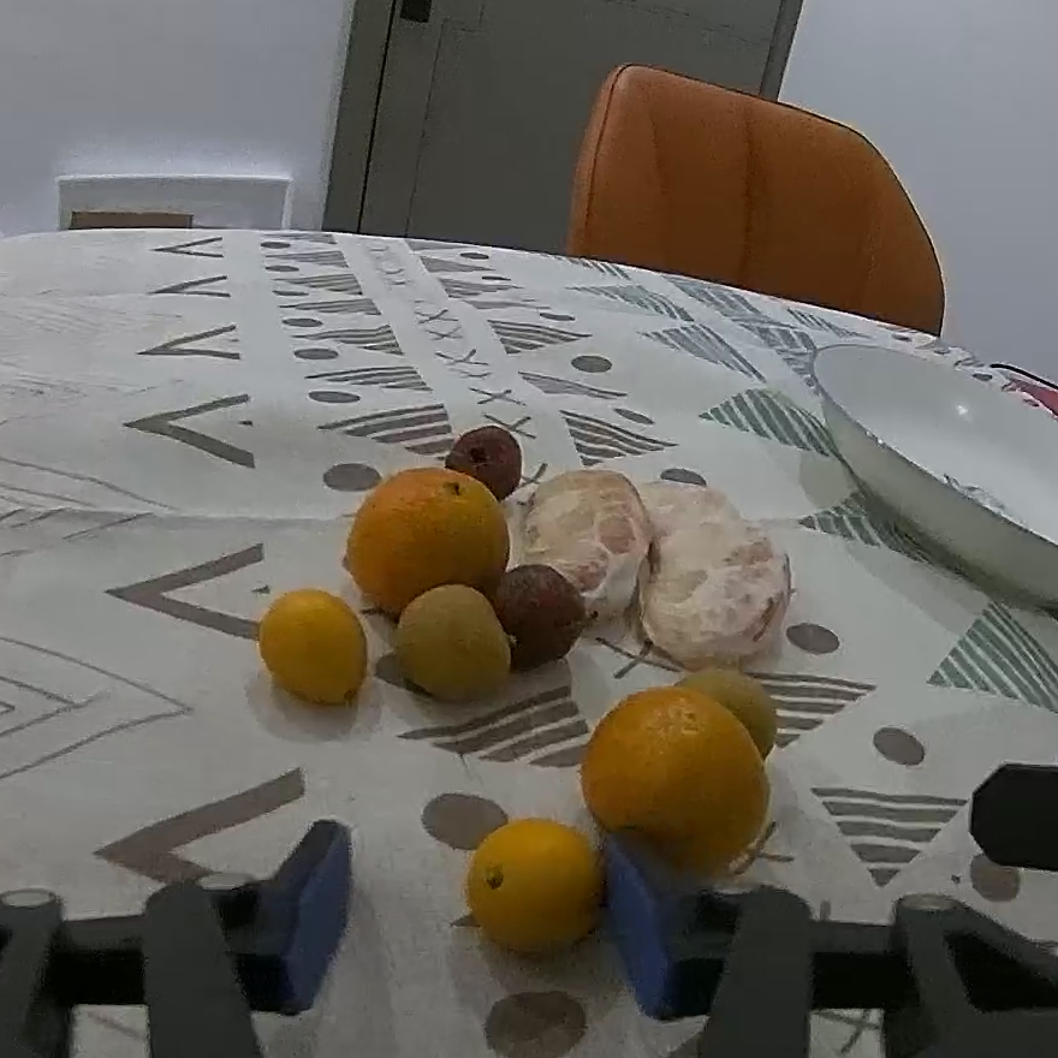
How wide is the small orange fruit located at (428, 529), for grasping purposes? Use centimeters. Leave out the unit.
4.1
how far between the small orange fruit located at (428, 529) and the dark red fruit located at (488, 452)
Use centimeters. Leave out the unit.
7.3
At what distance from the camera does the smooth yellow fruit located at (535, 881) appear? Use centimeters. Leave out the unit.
15.3
